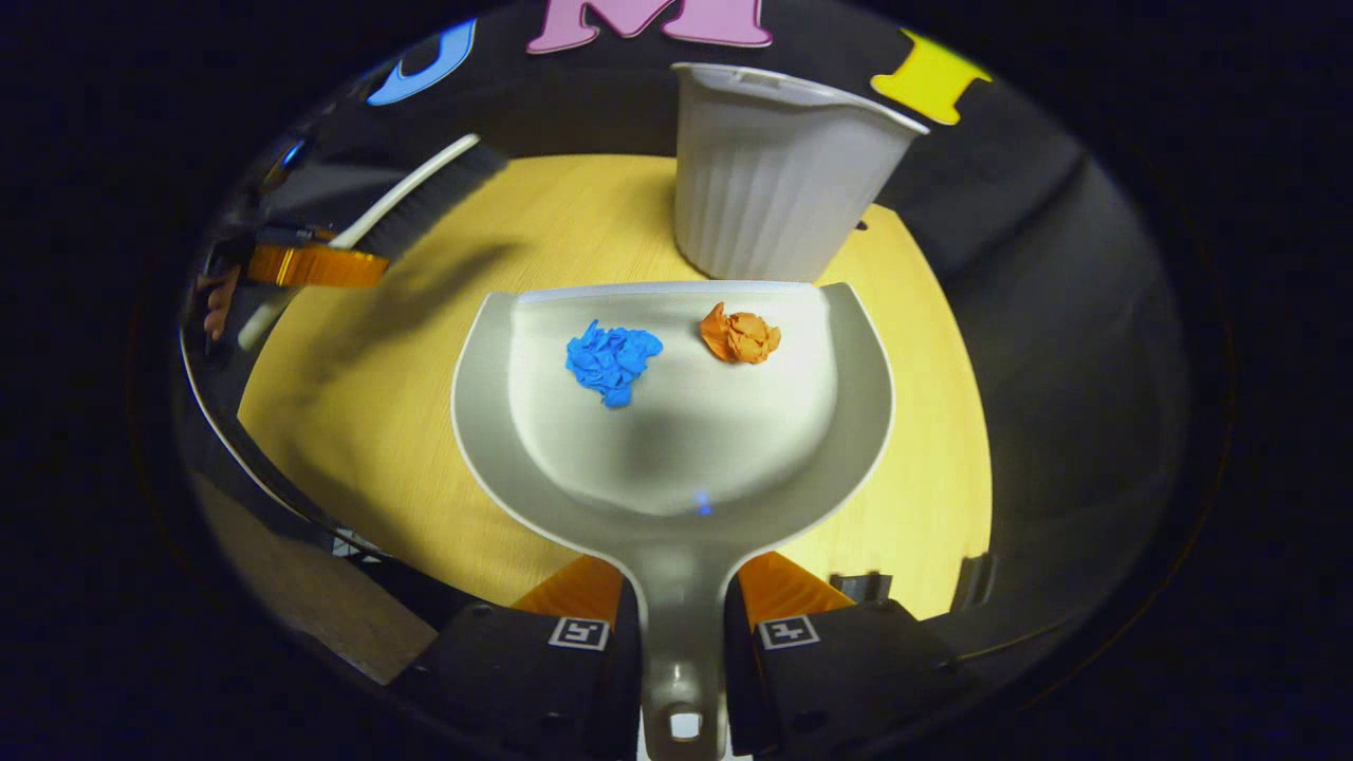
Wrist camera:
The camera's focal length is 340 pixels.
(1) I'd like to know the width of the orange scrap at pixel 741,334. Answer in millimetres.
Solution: Around 41mm across.
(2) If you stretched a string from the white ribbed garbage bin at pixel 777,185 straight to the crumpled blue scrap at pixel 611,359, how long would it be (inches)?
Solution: approx 7.0in
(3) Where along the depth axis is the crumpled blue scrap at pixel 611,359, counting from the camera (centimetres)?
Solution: About 17.7cm from the camera.
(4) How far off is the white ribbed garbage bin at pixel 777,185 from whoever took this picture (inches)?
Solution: Close to 7.4in.
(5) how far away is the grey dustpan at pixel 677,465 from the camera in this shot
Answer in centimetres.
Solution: That's 16.0cm.
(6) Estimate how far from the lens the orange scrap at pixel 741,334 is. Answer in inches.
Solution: I'd estimate 6.7in.
